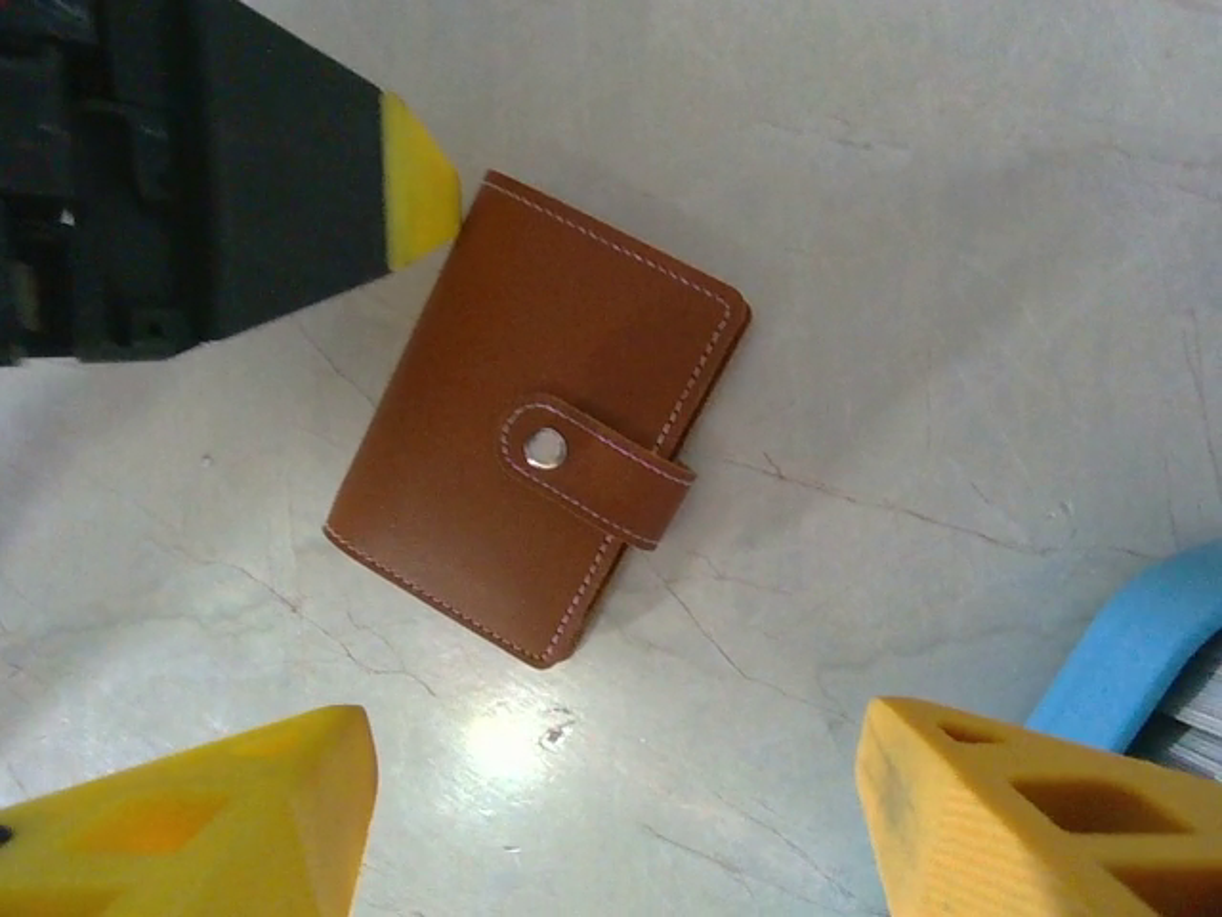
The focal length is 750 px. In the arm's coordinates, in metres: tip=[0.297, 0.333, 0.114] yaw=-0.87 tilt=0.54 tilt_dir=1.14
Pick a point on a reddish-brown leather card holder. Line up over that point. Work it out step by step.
Reddish-brown leather card holder: pixel (566, 354)
Spot straight below the gripper: (710, 607)
Gap right in the picture ≈ -0.032 m
Gap up in the picture ≈ 0.062 m
Picture right, in the arm's axes = (cos(yaw), sin(yaw)) = (cos(-0.87), sin(-0.87)) = (0.645, -0.764)
Picture up, in the arm's axes = (-sin(yaw), cos(yaw)) = (0.764, 0.645)
Move = gap right × picture right + gap up × picture up = -0.032 × (0.645, -0.764) + 0.062 × (0.764, 0.645) = (0.027, 0.064) m
New position = tip + move = (0.297, 0.333) + (0.027, 0.064) = (0.324, 0.397) m
Distance to move = √(0.027² + 0.064²) = 0.069 m
Lined up before the move (within 0.02 m)? 0.069 ≥ 0.02, so no
